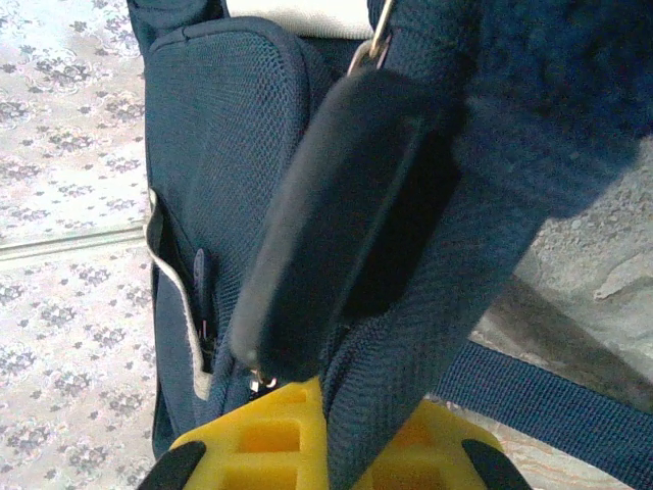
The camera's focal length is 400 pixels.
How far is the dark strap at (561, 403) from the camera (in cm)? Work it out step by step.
Actual size: about 2.1 cm
Edge pixels: (544, 441), (572, 382)
Apparent size = sqrt((572 - 544)^2 + (441 - 382)^2) = 65 px
Depth = focal length * actual size / apparent size = 400 * 2.1 / 65 = 12.9 cm
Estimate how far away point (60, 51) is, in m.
0.408
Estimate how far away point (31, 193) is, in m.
0.575
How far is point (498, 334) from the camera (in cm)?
15.5
